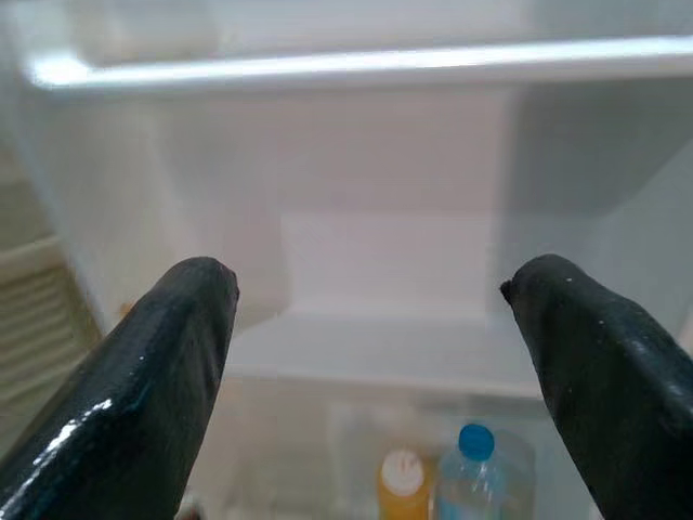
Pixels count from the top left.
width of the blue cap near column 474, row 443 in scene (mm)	30
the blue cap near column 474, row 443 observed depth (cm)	35.3
